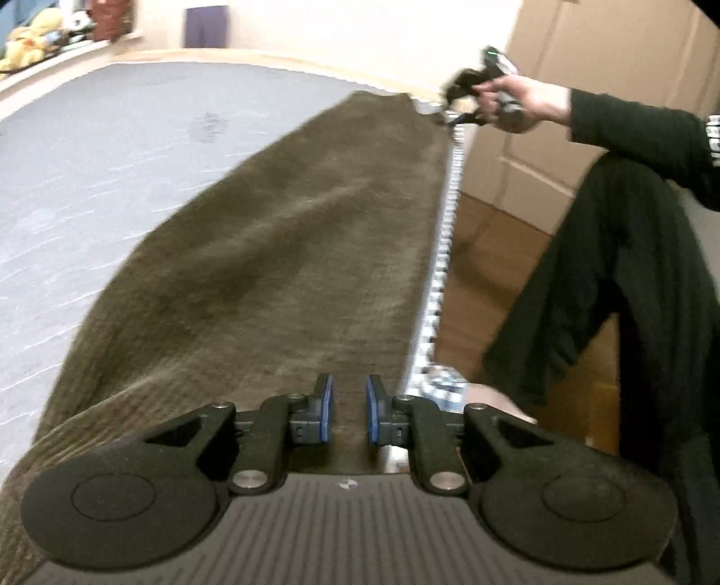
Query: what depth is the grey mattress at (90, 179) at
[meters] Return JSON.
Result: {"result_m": 0.349}
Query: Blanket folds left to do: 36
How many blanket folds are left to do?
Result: 36 folds
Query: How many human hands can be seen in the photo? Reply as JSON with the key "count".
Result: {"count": 1}
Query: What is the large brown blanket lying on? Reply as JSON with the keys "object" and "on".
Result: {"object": "brown blanket", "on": "bed with a grey surface"}
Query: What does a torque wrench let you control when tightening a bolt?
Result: It lets you control how much turning force is applied to the bolt.
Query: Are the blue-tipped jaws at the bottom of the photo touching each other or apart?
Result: The jaws are apart, with a gap between them.
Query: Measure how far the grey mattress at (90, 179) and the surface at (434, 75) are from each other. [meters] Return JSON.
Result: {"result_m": 1.214}
